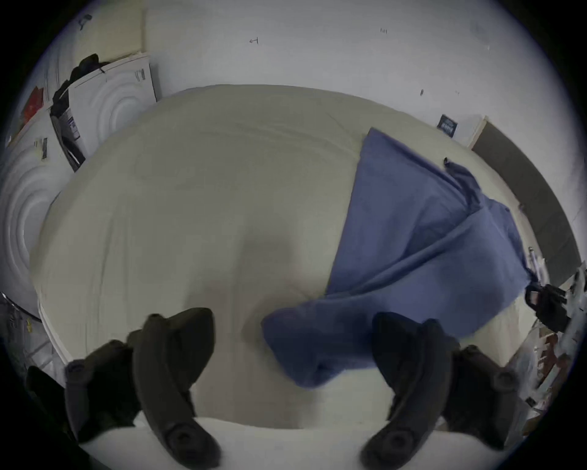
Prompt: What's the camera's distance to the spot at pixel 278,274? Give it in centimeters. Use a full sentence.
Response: The distance between the camera and the spot at pixel 278,274 comes out to 12 cm.

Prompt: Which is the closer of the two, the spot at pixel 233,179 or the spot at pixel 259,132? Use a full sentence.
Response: Between the spot at pixel 233,179 and the spot at pixel 259,132, the one that comes first in depth is the spot at pixel 233,179.

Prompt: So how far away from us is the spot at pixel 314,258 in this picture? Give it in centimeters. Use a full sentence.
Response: The depth of the spot at pixel 314,258 is 13 cm.

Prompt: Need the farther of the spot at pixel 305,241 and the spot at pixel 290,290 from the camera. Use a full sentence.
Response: Comparing the spot at pixel 290,290 and the spot at pixel 305,241, the more distant object is the spot at pixel 305,241.

